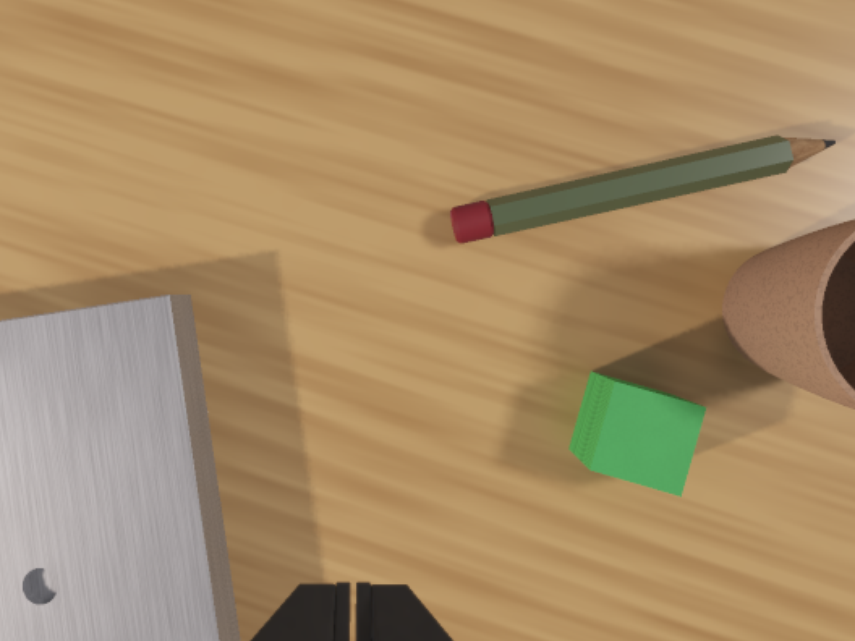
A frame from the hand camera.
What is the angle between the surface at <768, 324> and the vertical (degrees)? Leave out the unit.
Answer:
5
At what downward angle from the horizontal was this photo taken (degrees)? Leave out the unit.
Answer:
87
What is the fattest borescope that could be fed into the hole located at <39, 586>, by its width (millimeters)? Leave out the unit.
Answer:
10
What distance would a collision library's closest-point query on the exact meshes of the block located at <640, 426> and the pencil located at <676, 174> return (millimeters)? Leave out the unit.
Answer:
44
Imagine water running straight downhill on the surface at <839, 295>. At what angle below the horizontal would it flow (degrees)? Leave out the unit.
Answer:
0
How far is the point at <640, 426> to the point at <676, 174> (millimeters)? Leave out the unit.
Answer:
70
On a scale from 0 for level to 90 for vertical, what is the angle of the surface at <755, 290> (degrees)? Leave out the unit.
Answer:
84
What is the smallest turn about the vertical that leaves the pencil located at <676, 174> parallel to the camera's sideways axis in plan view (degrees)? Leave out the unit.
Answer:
12
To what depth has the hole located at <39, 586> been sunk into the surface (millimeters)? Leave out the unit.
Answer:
3
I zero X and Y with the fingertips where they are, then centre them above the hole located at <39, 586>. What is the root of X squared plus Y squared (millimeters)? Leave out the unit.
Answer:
104
